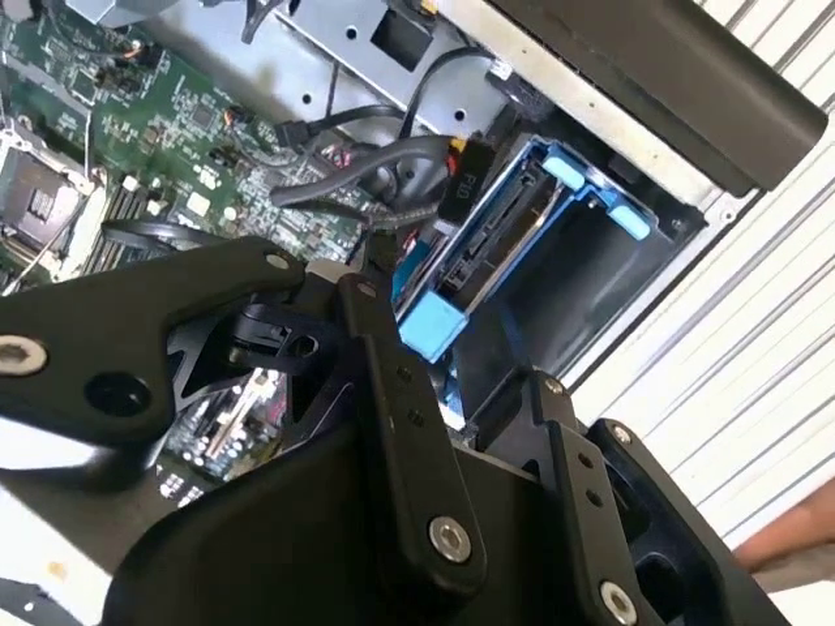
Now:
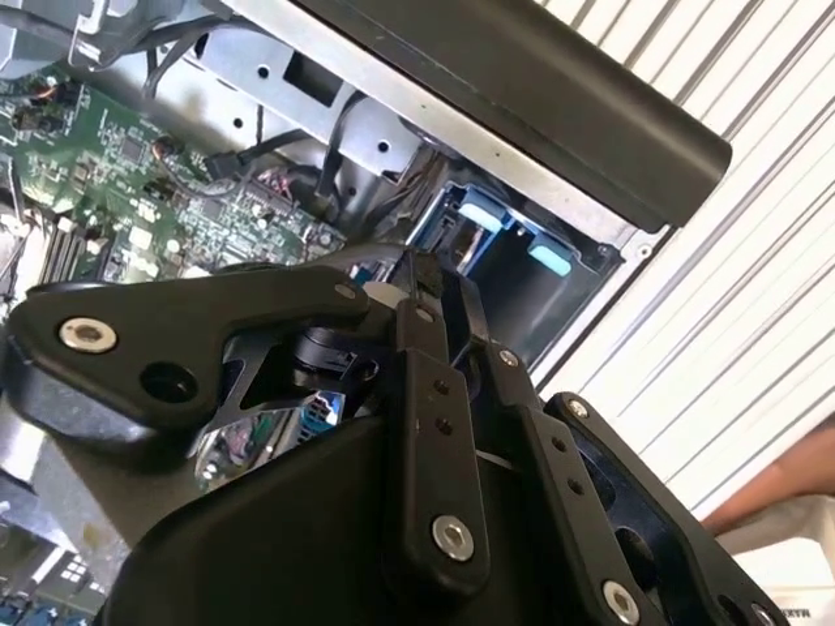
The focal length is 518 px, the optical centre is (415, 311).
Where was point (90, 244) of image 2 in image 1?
[151, 204]
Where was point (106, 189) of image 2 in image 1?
[172, 154]
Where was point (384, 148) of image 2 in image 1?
[460, 116]
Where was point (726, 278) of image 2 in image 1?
[777, 292]
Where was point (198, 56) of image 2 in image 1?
[292, 13]
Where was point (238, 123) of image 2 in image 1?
[306, 99]
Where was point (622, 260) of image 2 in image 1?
[705, 223]
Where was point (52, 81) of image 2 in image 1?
[137, 44]
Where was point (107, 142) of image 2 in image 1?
[180, 108]
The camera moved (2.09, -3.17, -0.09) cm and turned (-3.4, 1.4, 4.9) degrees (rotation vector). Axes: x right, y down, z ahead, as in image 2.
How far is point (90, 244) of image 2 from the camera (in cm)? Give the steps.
In image 1: (151, 204)
Lens distortion: small
Corrected for the turn = (151, 204) rotated by (3.4, -1.4, -4.9) degrees = (122, 194)
Shift in y = 194 - 244 = -50 px
Pixels from centre = 194 - 311 = -117 px
Depth = (focal length · move down - pixels from centre · move ahead) / shift = (518 · (-3.17) - (-117) · (-0.09)) / (-50) = (-1642.06 - 10.53) / (-50) = -1652.59 / (-50) = 33.1 cm
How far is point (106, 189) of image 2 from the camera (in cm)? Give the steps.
In image 1: (172, 154)
Lens distortion: small
Corrected for the turn = (172, 154) rotated by (3.4, -1.4, -4.9) degrees = (137, 140)
Shift in y = 140 - 189 = -49 px
Pixels from centre = 140 - 311 = -171 px
Depth = (focal length · move down - pixels from centre · move ahead) / shift = (518 · (-3.17) - (-171) · (-0.09)) / (-49) = (-1642.06 - 15.39) / (-49) = -1657.45 / (-49) = 33.8 cm
